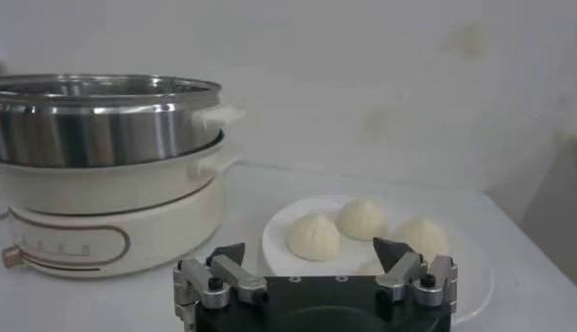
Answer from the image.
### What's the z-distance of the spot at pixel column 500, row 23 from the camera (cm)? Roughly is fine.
62cm

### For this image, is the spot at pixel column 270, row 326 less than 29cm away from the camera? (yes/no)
yes

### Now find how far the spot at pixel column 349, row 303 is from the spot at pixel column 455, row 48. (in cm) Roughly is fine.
67cm

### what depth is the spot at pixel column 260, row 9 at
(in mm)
716mm

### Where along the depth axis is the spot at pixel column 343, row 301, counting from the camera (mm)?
141mm

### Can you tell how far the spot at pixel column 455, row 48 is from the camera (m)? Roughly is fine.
0.65m

